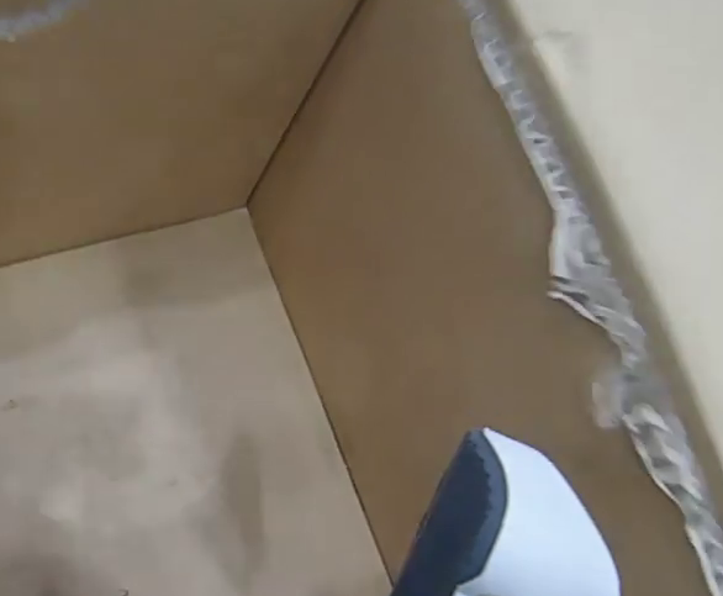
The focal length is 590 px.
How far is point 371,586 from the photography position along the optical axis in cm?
27.9

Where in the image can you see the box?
(656,170)

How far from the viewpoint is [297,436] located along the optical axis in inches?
11.49

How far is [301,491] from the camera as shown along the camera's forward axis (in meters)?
0.281

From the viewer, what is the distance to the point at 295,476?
0.283 m
